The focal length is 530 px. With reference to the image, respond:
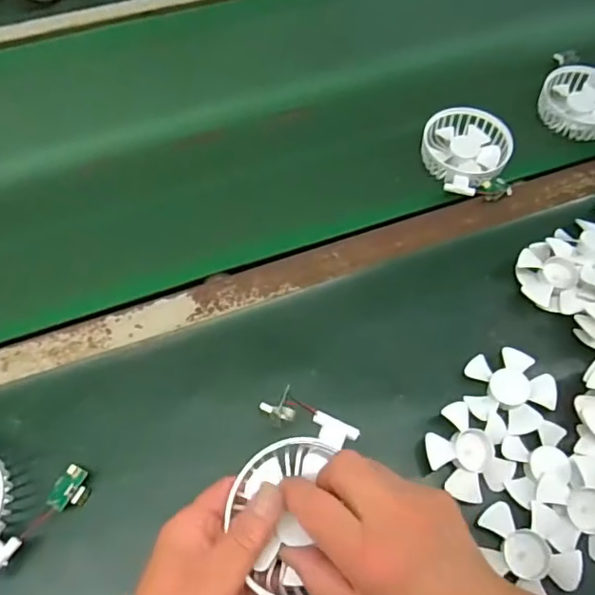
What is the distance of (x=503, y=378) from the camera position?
0.434 meters

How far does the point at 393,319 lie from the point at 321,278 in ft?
0.249

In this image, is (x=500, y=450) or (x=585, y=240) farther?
(x=585, y=240)

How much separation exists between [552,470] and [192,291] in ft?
1.082

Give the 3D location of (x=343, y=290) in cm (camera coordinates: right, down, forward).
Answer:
(4.2, -0.6, 48.2)

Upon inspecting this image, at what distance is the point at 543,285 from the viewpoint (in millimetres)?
466

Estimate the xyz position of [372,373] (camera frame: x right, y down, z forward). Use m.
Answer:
(0.063, 0.064, 0.448)

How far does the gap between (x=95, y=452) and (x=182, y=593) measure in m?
0.187

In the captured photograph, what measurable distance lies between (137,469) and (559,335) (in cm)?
37.2

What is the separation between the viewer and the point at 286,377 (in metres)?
0.448

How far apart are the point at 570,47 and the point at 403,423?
0.540 metres

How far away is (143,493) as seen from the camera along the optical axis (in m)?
0.410

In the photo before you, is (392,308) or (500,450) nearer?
(500,450)

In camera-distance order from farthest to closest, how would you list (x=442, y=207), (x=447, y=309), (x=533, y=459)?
(x=442, y=207), (x=447, y=309), (x=533, y=459)

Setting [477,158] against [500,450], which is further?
[477,158]

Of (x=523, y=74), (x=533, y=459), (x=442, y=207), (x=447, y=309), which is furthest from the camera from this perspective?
(x=523, y=74)

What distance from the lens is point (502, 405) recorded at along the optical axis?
1.394ft

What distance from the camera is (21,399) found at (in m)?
0.424

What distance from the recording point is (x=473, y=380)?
0.442 m

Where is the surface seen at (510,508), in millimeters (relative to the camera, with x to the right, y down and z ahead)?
(159, 157, 391)

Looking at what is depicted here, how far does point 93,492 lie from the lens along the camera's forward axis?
40.7 cm

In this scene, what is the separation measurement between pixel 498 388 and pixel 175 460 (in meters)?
0.265

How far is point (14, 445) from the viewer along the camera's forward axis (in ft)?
1.354
